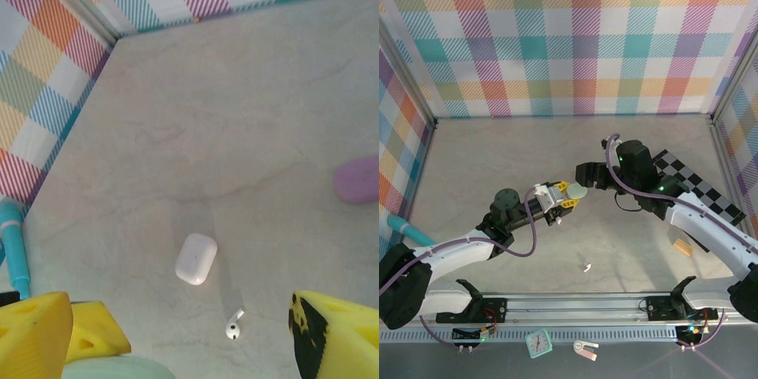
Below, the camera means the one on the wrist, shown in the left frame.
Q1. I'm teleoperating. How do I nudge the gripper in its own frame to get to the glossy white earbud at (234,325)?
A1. 0.060 m right, 0.195 m down, 0.158 m forward

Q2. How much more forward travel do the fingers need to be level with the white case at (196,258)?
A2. 0.228 m

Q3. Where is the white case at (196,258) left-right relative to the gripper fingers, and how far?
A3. 0.024 m right

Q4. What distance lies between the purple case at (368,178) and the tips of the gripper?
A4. 0.279 m

